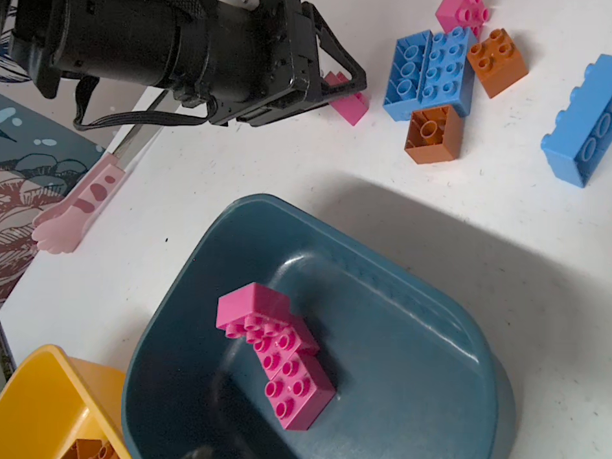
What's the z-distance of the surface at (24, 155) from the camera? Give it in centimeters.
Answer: 75.3 cm.
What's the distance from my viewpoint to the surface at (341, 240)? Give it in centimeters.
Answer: 24.6 cm.
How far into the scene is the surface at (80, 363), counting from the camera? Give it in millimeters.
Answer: 415 mm.
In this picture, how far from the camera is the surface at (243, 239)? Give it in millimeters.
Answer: 344 mm.
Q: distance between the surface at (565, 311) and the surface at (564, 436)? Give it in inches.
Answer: 2.3 in.
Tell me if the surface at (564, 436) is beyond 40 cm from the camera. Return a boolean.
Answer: False
